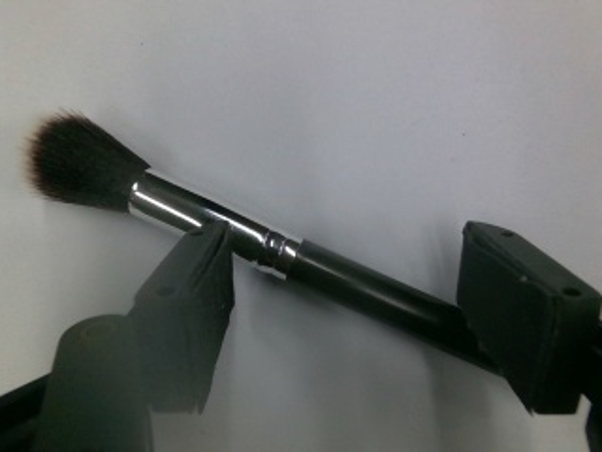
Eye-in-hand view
I'm checking: pixel (390, 138) further than 6.7 centimetres from the camera? -> Yes.
Tell me: pixel (397, 360) or pixel (478, 324), which is nearer the camera? -> pixel (478, 324)
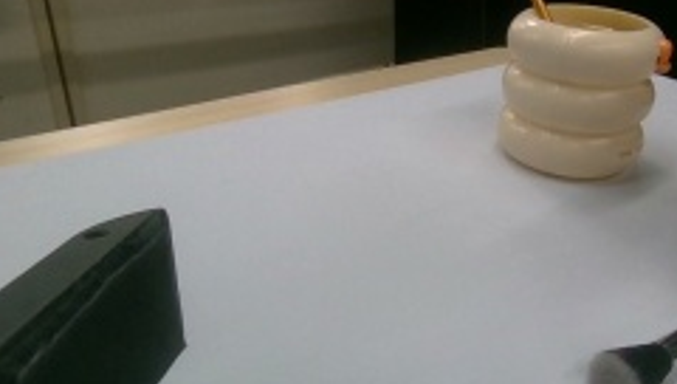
I'm checking: pixel (181, 40) further than 400 centimetres from the camera? -> No.
Tell me: pixel (407, 55) or pixel (314, 184), which is nearer the camera? -> pixel (314, 184)
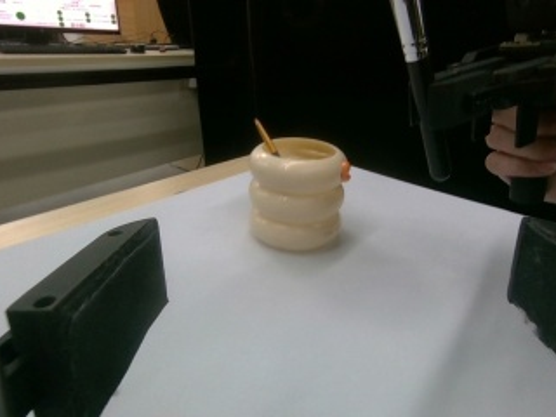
I'm checking: pixel (251, 59) further than 200 centimetres from the camera? -> No.
